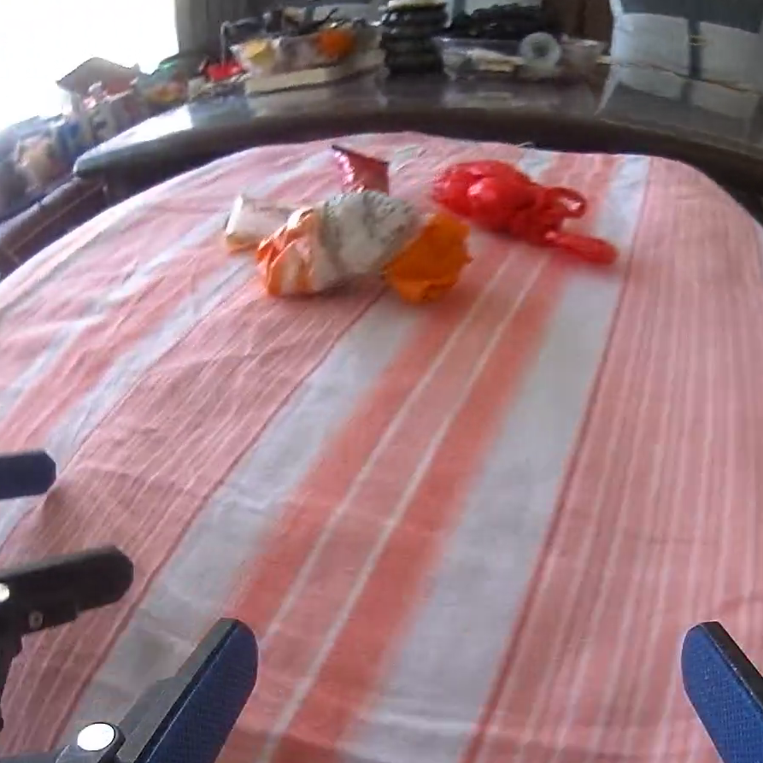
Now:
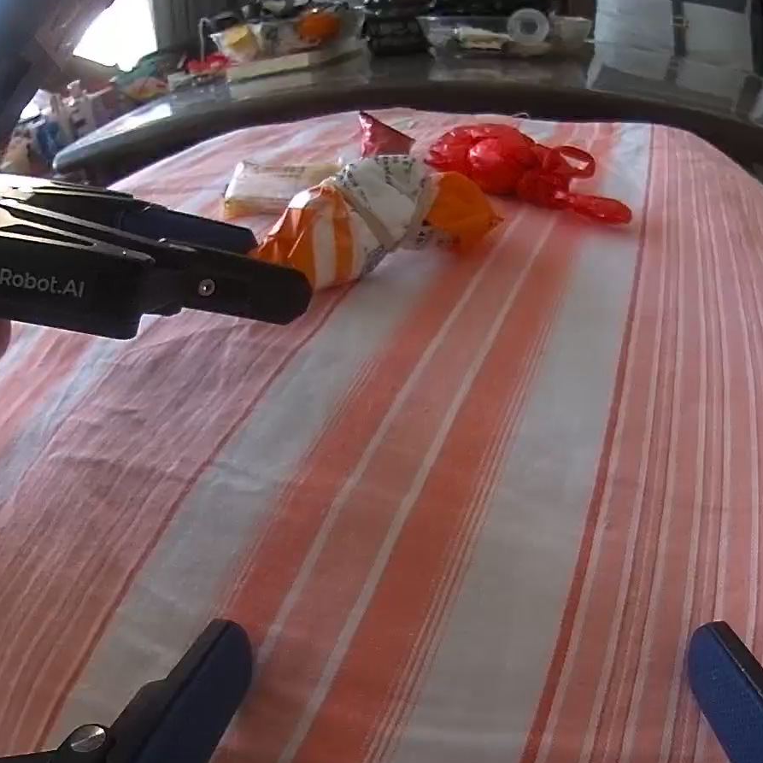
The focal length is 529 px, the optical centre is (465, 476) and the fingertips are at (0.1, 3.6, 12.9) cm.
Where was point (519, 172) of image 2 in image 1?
[513, 212]
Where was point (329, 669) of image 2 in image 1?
[317, 663]
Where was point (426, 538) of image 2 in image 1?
[404, 556]
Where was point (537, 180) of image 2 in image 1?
[530, 220]
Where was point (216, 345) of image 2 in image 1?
[229, 373]
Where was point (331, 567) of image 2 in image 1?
[322, 577]
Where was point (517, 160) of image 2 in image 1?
[512, 200]
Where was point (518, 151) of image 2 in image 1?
[513, 191]
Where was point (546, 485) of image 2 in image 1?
[509, 515]
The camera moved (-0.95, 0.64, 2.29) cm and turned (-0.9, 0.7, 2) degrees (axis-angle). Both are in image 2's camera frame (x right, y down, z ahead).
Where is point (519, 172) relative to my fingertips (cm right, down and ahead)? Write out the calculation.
Match in image 1: (513, 212)
Lens distortion: too large to triangulate
Estimated depth ≈ 24.3 cm
Right of the camera ≈ 2.9 cm
Down from the camera ≈ -16.0 cm
From the fingertips = (right, down, depth) - fingertips = (2.9, -16.0, 24.3) - (0.1, 3.6, 12.9) = (2.8, -19.6, 11.4) cm
If I closed now, would that point be between the fingertips? no
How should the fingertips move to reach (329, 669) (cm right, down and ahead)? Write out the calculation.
Match in image 1: (317, 663)
Lens distortion: too large to triangulate
Estimated depth ≈ 11.0 cm
Right of the camera ≈ -3.0 cm
Down from the camera ≈ 4.3 cm
From the fingertips = (right, down, depth) - fingertips = (-3.0, 4.3, 11.0) - (0.1, 3.6, 12.9) = (-3.1, 0.7, -1.9) cm
If I closed now, would that point be between the fingertips? maybe
